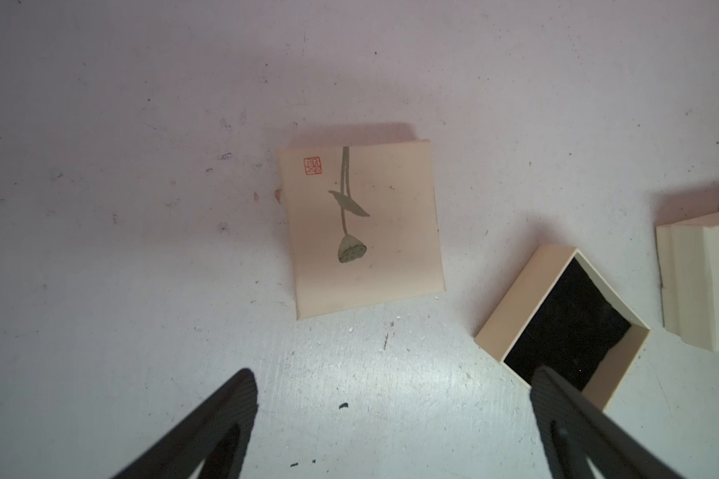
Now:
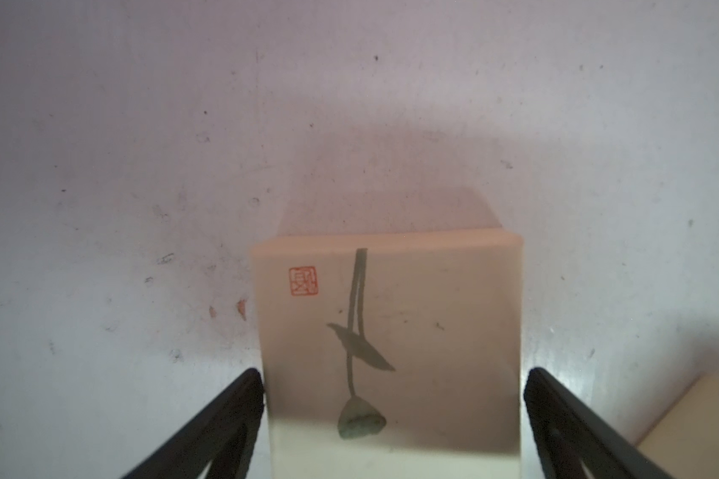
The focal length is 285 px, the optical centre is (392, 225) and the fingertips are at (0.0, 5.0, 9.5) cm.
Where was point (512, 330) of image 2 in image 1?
[431, 189]
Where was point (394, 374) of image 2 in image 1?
[369, 218]
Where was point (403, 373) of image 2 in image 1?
[374, 217]
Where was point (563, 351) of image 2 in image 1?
[472, 230]
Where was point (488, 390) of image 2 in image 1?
[422, 225]
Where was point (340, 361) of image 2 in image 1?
[337, 213]
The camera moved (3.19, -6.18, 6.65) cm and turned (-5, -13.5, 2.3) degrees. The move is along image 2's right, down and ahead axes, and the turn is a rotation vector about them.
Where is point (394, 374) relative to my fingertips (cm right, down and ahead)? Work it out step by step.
Same point in image 1: (369, 218)
Lens distortion: small
Without the rotation = (369, 218) rotated by (5, 13.5, -2.3) degrees = (436, 192)
Disparity in y = 192 - 374 = -182 px
Pixels from centre = 192 - 225 = -33 px
Depth = (focal length * move down - pixels from centre * move ahead) / disparity = (285 * (-6.18) - (-33) * 6.65) / (-182) = (-1761.3 - (-219.45)) / (-182) = -1541.85 / (-182) = 8.5 cm
Right of the camera ≈ 0.0 cm
Down from the camera ≈ 4.1 cm
Offset = (right, down, depth) - fingertips = (0.0, 4.1, 8.5) - (0.0, 5.0, 9.5) = (0.0, -0.9, -1.0) cm
Between the fingers? maybe
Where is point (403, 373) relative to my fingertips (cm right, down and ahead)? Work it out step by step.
Same point in image 1: (374, 217)
Lens distortion: small
Without the rotation = (374, 217) rotated by (5, 13.5, -2.3) degrees = (441, 191)
Disparity in y = 191 - 373 = -182 px
Pixels from centre = 191 - 225 = -34 px
Depth = (focal length * move down - pixels from centre * move ahead) / disparity = (285 * (-6.18) - (-34) * 6.65) / (-182) = (-1761.3 - (-226.1)) / (-182) = -1535.2 / (-182) = 8.4 cm
Right of the camera ≈ 0.3 cm
Down from the camera ≈ 4.1 cm
Offset = (right, down, depth) - fingertips = (0.3, 4.1, 8.4) - (0.0, 5.0, 9.5) = (0.3, -0.9, -1.1) cm
Between the fingers? maybe
